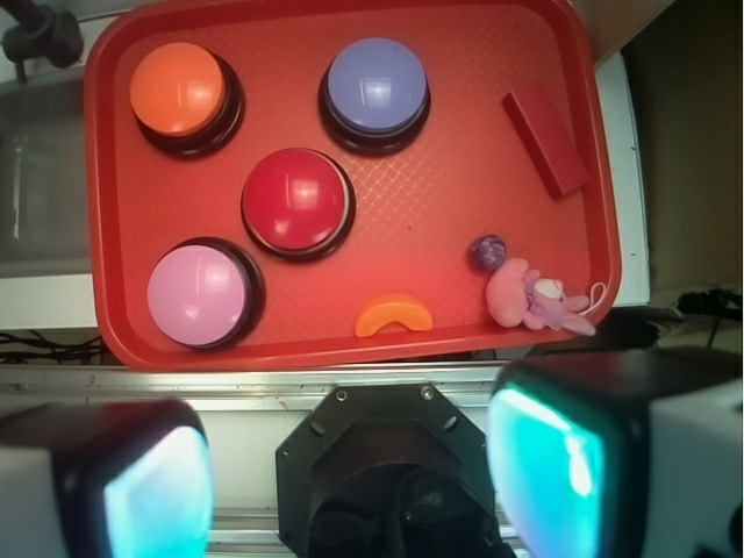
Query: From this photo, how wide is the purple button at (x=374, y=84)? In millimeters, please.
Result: 75 mm.
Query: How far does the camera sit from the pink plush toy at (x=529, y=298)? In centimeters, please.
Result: 27.6 cm.
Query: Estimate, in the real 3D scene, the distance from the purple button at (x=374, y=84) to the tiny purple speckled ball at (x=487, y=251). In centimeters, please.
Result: 14.5 cm.
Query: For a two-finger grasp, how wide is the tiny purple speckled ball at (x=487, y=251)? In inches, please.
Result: 1.0 in.
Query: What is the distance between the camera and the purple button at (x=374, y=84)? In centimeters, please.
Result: 26.9 cm.
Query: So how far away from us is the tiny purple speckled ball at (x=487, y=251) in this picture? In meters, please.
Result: 0.278 m.
